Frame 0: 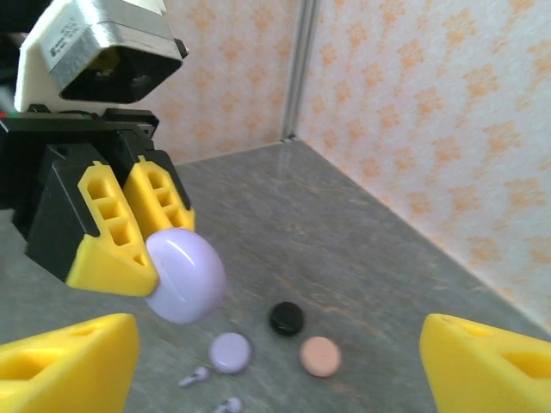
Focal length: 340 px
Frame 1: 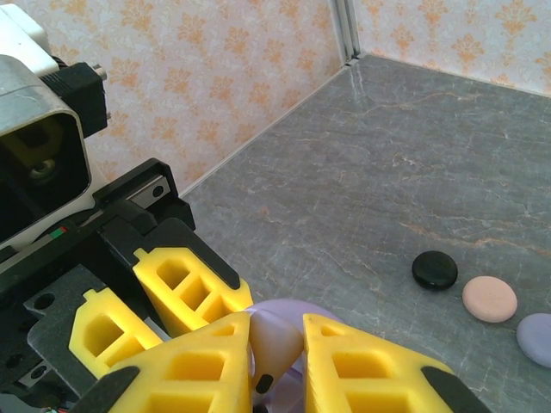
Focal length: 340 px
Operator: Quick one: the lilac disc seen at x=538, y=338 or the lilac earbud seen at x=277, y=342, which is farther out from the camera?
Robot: lilac disc
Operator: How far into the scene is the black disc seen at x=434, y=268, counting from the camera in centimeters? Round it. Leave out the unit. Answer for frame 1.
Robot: 39
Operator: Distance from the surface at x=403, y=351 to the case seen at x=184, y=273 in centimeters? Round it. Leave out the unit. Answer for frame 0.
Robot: 41
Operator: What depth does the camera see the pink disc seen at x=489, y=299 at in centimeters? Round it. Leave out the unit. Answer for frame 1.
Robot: 35
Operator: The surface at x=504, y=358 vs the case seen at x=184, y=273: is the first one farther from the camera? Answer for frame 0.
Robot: no
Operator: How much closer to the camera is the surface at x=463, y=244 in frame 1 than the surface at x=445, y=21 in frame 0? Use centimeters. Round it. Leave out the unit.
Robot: 14
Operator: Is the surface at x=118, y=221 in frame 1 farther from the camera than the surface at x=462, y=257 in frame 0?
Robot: no
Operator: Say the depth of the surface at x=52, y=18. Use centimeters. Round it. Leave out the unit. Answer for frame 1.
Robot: 49
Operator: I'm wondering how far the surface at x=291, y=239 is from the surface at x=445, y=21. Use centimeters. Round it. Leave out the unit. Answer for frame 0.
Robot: 45
